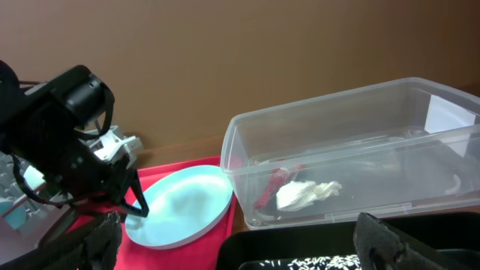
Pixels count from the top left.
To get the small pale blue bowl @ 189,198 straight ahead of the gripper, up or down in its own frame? Down
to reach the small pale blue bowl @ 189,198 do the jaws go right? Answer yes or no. No
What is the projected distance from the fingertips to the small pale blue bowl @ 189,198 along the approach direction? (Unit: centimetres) Around 26.8 centimeters
